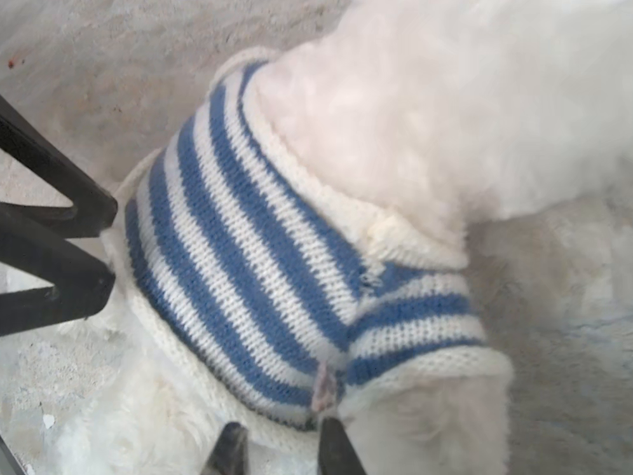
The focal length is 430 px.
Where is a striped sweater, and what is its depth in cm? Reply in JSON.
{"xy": [255, 281], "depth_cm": 12.9}
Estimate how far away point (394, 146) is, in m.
0.127
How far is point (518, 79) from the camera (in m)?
0.116
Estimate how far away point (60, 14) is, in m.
0.390
